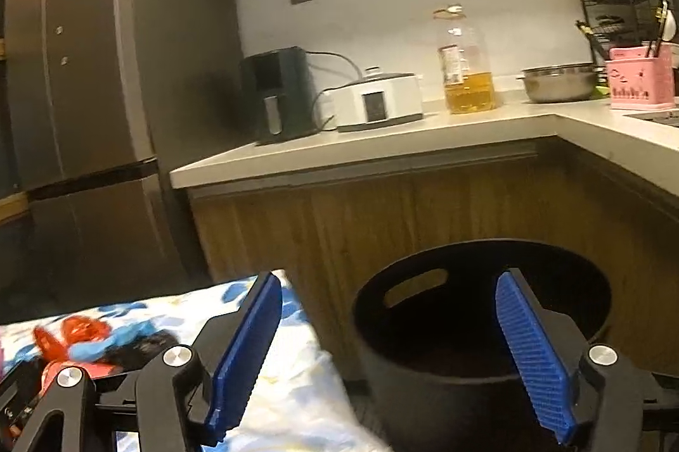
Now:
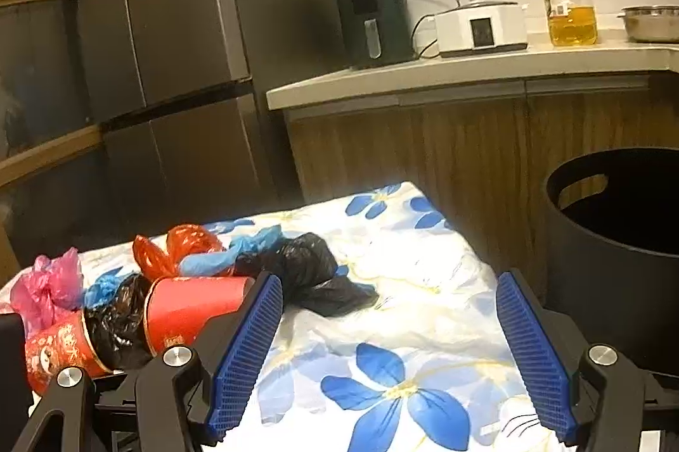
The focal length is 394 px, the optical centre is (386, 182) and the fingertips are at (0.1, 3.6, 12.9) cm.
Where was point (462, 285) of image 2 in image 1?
[294, 376]
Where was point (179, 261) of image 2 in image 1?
[68, 347]
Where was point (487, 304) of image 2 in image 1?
[305, 395]
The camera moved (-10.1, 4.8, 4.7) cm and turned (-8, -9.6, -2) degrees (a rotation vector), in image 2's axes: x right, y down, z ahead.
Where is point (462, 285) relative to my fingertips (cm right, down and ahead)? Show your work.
In image 1: (294, 376)
Lens distortion: too large to triangulate
Depth ≈ 33.2 cm
Right of the camera ≈ 6.6 cm
Down from the camera ≈ 9.0 cm
Offset = (right, down, depth) - fingertips = (6.6, 9.0, 33.2) - (0.1, 3.6, 12.9) = (6.5, 5.4, 20.3) cm
Would the fingertips close on that exact spot? no
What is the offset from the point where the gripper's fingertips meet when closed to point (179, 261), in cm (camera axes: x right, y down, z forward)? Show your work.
In image 1: (68, 347)
Lens distortion: too large to triangulate
Depth ≈ 31.5 cm
Right of the camera ≈ -18.8 cm
Down from the camera ≈ 7.1 cm
Offset = (right, down, depth) - fingertips = (-18.8, 7.1, 31.5) - (0.1, 3.6, 12.9) = (-18.9, 3.5, 18.6) cm
Would the fingertips close on that exact spot? no
